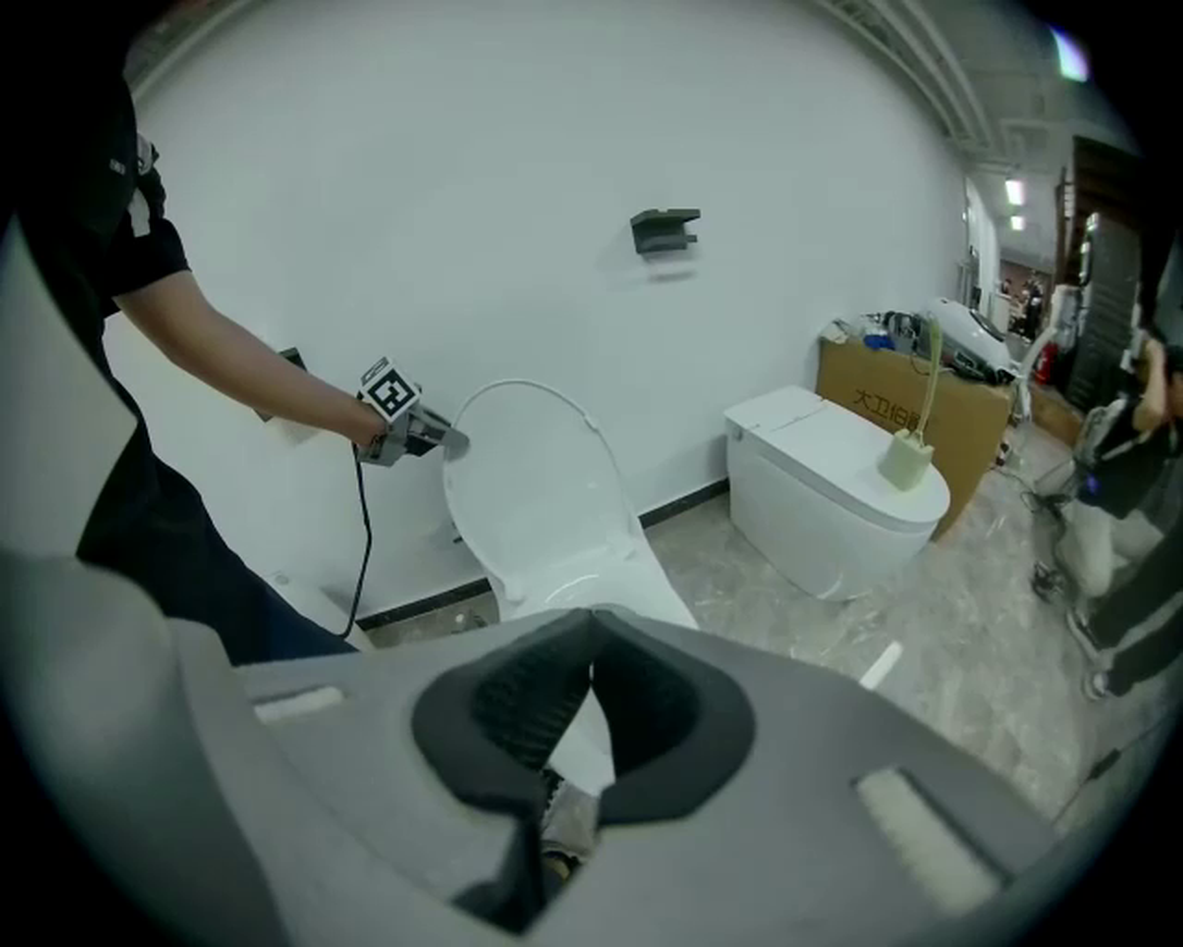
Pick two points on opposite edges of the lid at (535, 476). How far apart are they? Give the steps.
Actual span ≈ 35.2 cm
Endpoints: (452, 513), (606, 446)
Apparent span = √((606 - 452)² + (513 - 446)²) = 168 px
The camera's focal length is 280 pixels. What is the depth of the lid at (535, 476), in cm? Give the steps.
Distance from the camera = focal length × actual span / apparent span = 280 × 35.2 / 168 = 58.7 cm
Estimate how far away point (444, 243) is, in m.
0.524
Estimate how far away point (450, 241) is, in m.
0.527
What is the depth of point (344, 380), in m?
0.595
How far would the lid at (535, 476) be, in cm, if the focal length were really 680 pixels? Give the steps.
Distance from the camera = focal length × actual span / apparent span = 680 × 35.2 / 168 = 142.5 cm
